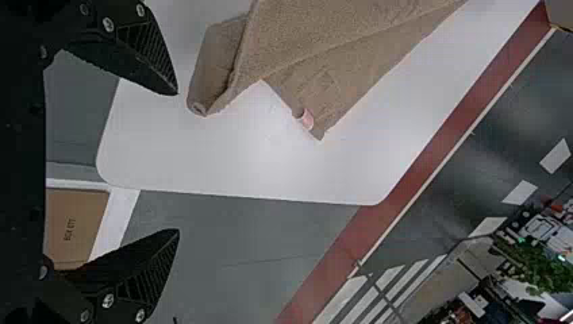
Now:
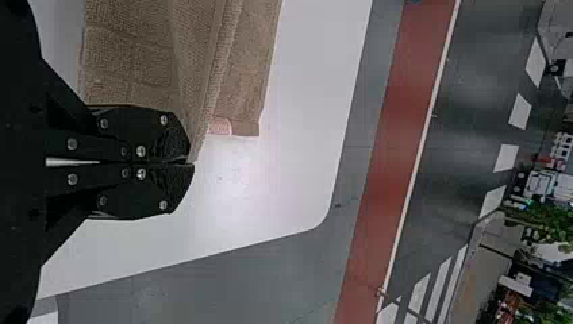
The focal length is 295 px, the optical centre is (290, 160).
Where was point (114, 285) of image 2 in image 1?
hidden
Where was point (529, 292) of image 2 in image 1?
[480, 314]
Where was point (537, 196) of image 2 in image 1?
[531, 238]
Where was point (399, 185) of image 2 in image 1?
[413, 183]
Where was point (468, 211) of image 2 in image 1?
[461, 227]
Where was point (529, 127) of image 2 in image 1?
[556, 173]
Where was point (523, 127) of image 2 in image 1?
[551, 172]
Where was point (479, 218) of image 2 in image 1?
[468, 236]
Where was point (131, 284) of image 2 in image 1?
hidden
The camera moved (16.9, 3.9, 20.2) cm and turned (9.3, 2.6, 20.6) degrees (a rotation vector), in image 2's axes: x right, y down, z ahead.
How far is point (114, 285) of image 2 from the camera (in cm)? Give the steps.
Same point in image 1: hidden, so can't triangulate
Depth ~ 107.5 cm
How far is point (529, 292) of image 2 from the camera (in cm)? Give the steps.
Same point in image 1: (480, 314)
Lens distortion: small
Corrected for the turn = (480, 314) rotated by (-9.3, -2.6, -20.6) degrees = (528, 291)
Parallax in x = 528 - 529 = -1 px, too small to triangulate
Depth ~ 972.2 cm
